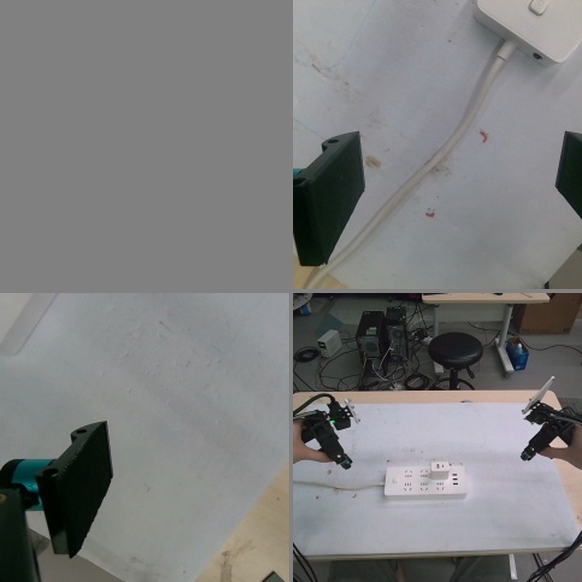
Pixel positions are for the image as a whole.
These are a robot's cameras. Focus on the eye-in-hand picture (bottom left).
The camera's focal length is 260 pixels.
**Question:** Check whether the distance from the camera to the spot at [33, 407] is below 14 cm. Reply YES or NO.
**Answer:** NO

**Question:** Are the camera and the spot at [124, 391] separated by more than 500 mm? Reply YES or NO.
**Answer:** NO

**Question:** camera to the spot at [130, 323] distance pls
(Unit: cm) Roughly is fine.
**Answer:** ~24 cm

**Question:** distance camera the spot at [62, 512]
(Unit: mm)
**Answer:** ~72 mm

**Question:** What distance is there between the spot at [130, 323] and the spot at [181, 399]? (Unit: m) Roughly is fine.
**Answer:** ~0.08 m

